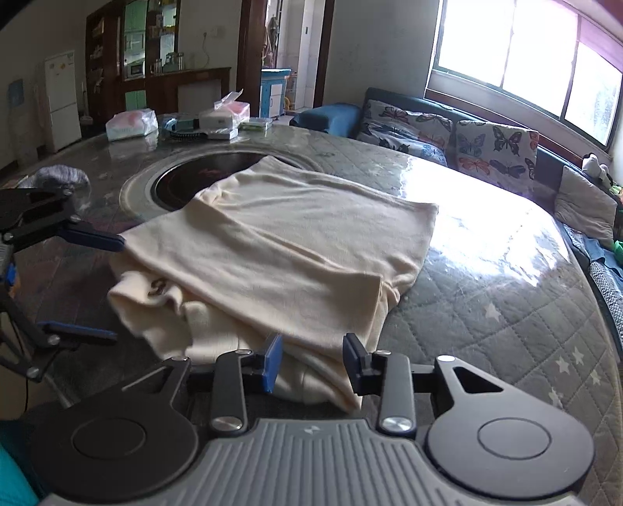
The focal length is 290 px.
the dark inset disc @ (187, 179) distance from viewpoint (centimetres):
39.6
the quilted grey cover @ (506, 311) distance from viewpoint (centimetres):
24.1
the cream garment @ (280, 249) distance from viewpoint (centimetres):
25.3
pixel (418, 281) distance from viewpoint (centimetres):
26.0
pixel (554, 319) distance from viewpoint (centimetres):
23.8
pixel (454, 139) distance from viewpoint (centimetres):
161.7
